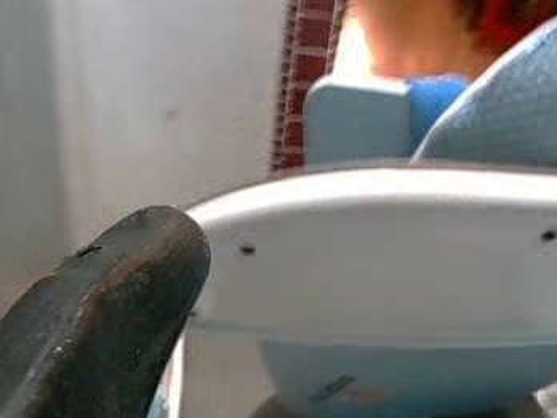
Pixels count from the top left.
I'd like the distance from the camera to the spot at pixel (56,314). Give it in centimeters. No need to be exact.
About 7 centimeters from the camera.
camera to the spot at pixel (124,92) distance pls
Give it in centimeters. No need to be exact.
96 centimeters, roughly.
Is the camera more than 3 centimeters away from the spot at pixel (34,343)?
yes
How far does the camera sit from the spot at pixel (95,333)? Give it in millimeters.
Somewhere near 71 millimeters.
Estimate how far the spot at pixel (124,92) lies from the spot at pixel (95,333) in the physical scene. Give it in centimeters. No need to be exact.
~93 centimeters
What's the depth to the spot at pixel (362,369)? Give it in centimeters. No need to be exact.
It's roughly 45 centimeters from the lens.
